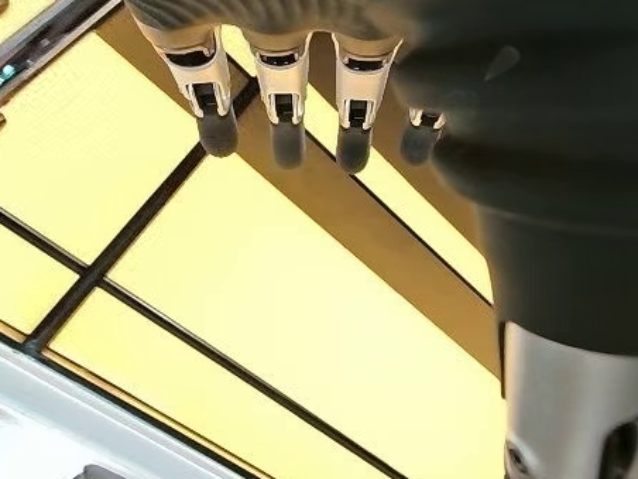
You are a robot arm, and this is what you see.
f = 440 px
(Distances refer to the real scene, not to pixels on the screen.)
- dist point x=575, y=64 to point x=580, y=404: 2 in
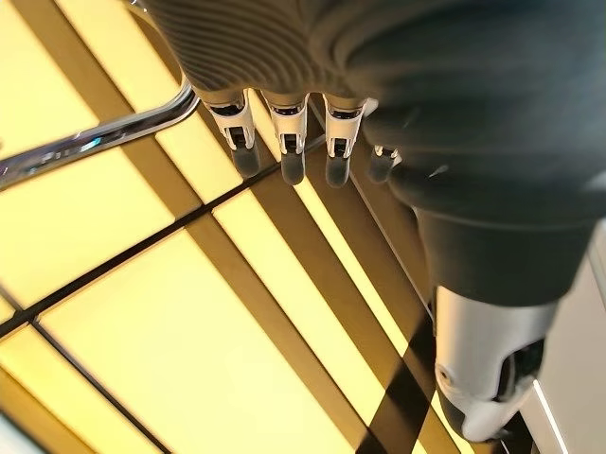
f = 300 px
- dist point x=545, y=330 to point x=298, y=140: 6 in
